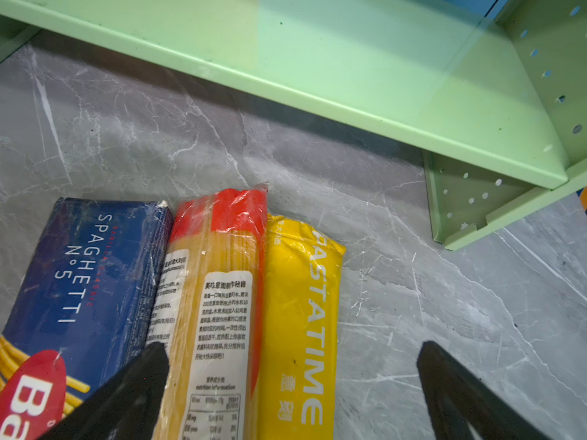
the point at (522,412) observed depth (inches) = 8.5
depth at the point at (188,241) (inches) = 7.3
the point at (417,406) distance from viewpoint (inches) = 7.9
deeper of the point at (530,103) and the point at (281,365) = point at (530,103)
the point at (223,28) observed depth (inches) = 5.7
range the point at (565,281) to the point at (530,103) (inches) = 8.9
